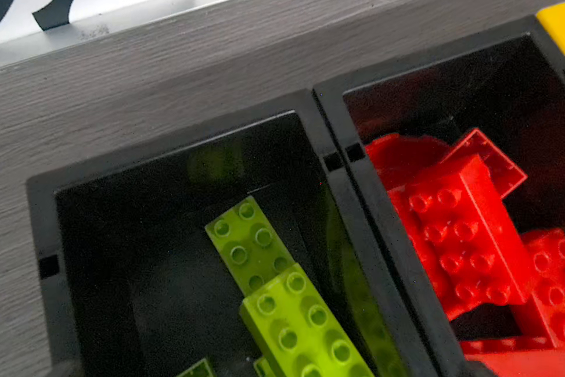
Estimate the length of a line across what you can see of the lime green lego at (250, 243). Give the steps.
Real span ≈ 3.0 cm
Edge pixels: (224, 261), (273, 229)
Span in pixels = √((273 − 224)² + (261 − 229)²) = 59 px
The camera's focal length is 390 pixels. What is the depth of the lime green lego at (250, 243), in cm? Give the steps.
Distance = focal length × real span ÷ span in pixels = 390 × 3.0 ÷ 59 = 19.8 cm
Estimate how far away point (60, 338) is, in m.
0.131
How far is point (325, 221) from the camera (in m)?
0.169
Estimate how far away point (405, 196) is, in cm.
19.4
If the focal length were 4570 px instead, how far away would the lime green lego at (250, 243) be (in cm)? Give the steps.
Distance = focal length × real span ÷ span in pixels = 4570 × 3.0 ÷ 59 = 232.4 cm
